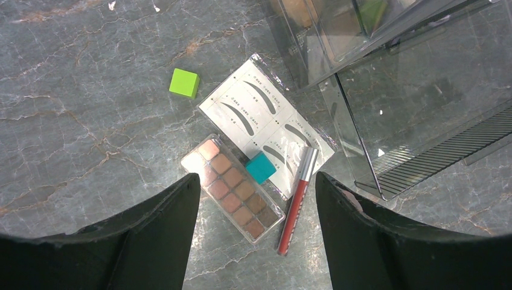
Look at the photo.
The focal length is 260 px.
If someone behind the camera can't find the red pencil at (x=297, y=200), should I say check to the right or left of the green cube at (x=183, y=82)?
right
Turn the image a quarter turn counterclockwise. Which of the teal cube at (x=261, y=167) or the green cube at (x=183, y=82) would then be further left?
the green cube
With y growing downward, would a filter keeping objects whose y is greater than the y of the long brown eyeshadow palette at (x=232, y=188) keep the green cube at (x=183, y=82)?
no
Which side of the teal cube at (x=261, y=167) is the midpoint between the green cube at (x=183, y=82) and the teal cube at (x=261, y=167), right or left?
left
